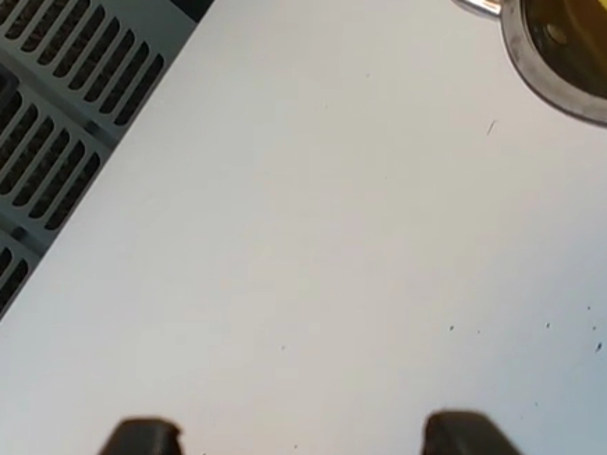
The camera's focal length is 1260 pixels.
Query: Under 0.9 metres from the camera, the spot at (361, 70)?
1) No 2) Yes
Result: 2
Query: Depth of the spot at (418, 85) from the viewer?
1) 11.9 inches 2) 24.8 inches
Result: 2
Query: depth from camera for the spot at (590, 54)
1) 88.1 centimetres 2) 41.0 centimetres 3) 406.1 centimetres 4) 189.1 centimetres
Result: 2
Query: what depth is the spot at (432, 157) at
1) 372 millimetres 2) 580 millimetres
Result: 2
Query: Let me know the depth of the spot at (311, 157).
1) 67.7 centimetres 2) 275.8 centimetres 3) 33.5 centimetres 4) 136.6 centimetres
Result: 1
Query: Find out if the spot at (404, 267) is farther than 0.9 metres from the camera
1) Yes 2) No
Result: 2
